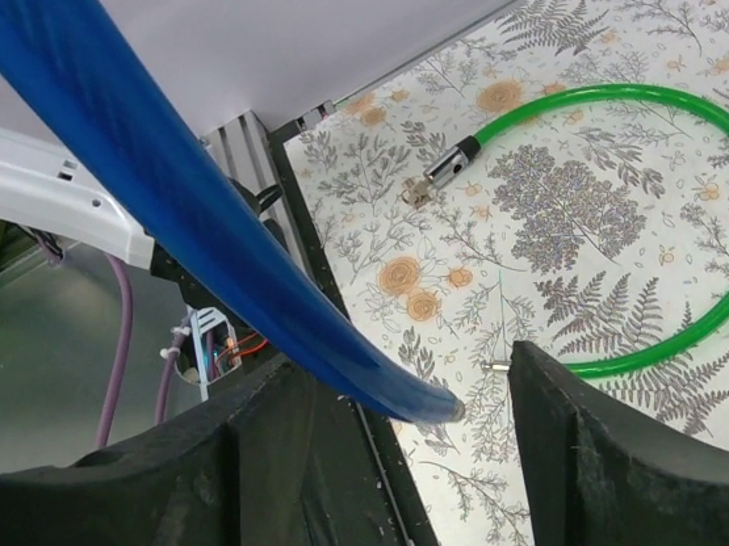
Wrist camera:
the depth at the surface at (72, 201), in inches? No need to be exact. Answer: Looks like 16 inches.
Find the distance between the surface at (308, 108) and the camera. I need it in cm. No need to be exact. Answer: It's 76 centimeters away.
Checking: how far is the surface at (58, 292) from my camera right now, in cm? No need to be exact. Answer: Roughly 70 centimeters.
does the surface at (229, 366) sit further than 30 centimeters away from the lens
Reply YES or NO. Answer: YES
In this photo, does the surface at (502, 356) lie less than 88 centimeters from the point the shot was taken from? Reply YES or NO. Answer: YES
